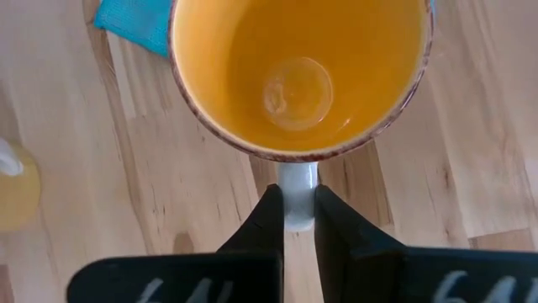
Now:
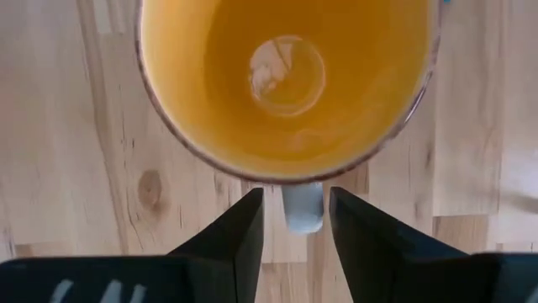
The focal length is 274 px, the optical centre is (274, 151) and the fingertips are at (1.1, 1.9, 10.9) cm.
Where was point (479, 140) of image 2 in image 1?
[495, 152]
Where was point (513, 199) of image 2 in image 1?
out of view
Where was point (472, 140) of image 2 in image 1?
[487, 154]
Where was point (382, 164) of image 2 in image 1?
[401, 194]
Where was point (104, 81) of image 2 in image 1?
[134, 159]
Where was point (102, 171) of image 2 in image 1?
[139, 238]
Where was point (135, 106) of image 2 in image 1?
[162, 179]
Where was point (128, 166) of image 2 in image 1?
[161, 231]
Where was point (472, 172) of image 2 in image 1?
[496, 186]
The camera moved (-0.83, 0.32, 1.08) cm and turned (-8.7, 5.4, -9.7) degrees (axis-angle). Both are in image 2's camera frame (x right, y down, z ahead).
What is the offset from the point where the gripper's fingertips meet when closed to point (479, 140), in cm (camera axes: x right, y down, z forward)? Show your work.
In image 1: (495, 152)
Lens distortion: small
Corrected for the turn = (495, 152) rotated by (8.7, -5.4, 9.7) degrees = (456, 145)
Shift in x = 456 - 479 = -23 px
Pixels from centre = 456 - 274 = 182 px
Depth = (focal length * move right - pixels from centre * move ahead) / shift = (274 * (-0.83) - 182 * 1.08) / (-23) = (-227.42 - 196.56) / (-23) = -423.98 / (-23) = 18.4 cm
Right of the camera ≈ 14.0 cm
Down from the camera ≈ -0.8 cm
Offset = (right, down, depth) - fingertips = (14.0, -0.8, 18.4) - (1.1, 1.9, 10.9) = (12.9, -2.7, 7.5) cm
Would closing now pinch that exact spot? no
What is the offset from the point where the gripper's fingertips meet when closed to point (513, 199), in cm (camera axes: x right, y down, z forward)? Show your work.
In image 1: out of view, so can't triangulate
Depth by eye ≈ 18.4 cm
Right of the camera ≈ 16.3 cm
Down from the camera ≈ 3.2 cm
Offset = (right, down, depth) - fingertips = (16.3, 3.2, 18.4) - (1.1, 1.9, 10.9) = (15.2, 1.3, 7.5) cm
Would closing now pinch that exact spot? no
